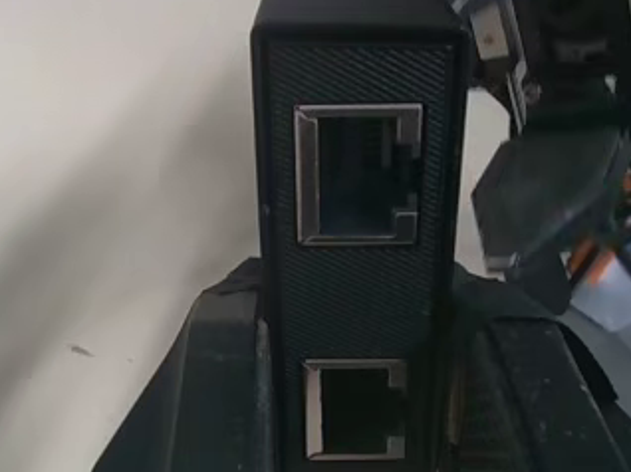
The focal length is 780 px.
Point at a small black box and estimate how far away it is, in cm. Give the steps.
Pixel: (358, 46)
Opposite edges: (260, 226), (455, 226)
Apparent size = 455 − 260 = 195 px
Physical size ≈ 2.0 cm
Depth = focal length × physical size ÷ apparent size = 780 × 2.0 ÷ 195 = 8.0 cm
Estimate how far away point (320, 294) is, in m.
0.082
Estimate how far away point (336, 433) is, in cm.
8.8
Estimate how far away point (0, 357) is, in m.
0.214
